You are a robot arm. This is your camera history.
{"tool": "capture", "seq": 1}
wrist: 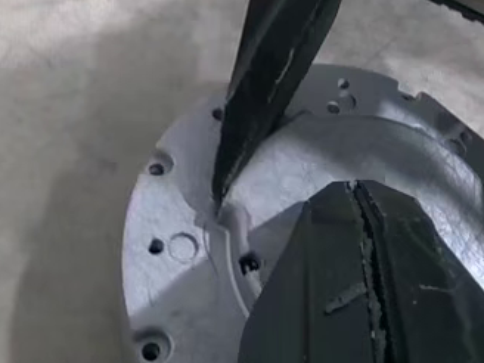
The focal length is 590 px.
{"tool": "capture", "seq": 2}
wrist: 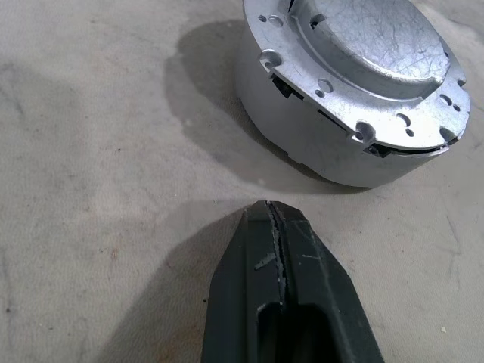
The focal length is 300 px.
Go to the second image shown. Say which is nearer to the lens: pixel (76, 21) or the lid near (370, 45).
the lid near (370, 45)

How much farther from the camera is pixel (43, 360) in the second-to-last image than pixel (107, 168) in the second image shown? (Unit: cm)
2 centimetres

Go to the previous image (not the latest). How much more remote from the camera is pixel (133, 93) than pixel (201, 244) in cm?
4 centimetres

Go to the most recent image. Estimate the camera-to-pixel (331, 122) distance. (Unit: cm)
9 centimetres

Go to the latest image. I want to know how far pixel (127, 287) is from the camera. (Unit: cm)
8 centimetres

